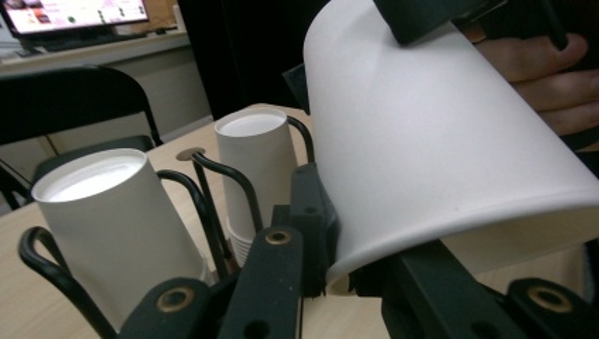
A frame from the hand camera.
### Find how much deeper the surface at (61,264) is than the surface at (393,16) in this image. Give it in centimeters. A rough figure will do.
10 centimetres.

### Estimate the distance between the camera and the surface at (109,14). Give it in centimeters. A rough figure will do.
149 centimetres.

### Straight-line distance, the surface at (139,24) to the surface at (164,99), in centimeters? A rough figure will do.
42 centimetres.

### Could you check which is nearer to the camera, the surface at (139,24) or the surface at (485,125)?
The surface at (485,125).

### Less than 5.1 centimetres between the lens and the surface at (410,108)? Write 1 for yes and 0 for no.
0

### What is the depth value of the surface at (164,99), in centimeters? A rough figure will do.
171 centimetres.

